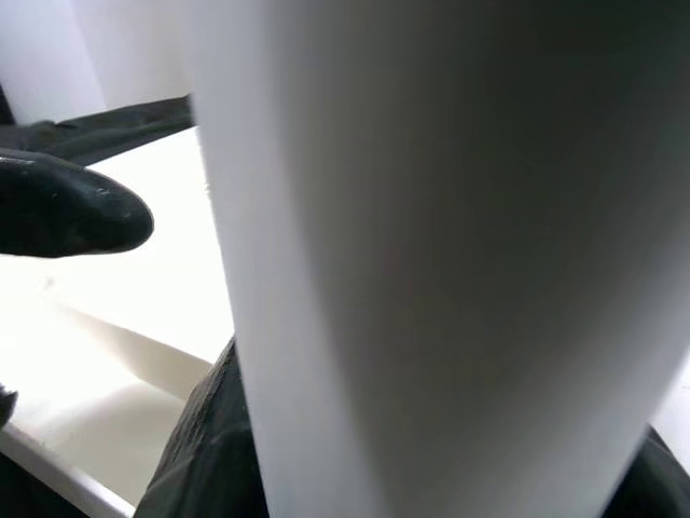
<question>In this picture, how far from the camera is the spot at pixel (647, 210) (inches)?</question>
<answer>1.5 inches</answer>
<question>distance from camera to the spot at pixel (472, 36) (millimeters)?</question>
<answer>33 millimeters</answer>
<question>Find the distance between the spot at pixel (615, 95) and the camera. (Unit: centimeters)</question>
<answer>3.4 centimeters</answer>
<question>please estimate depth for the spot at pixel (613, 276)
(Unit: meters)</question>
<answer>0.041 meters</answer>
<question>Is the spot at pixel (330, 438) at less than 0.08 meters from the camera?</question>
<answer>yep</answer>
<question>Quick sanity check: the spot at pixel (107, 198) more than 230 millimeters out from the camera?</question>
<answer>nope</answer>
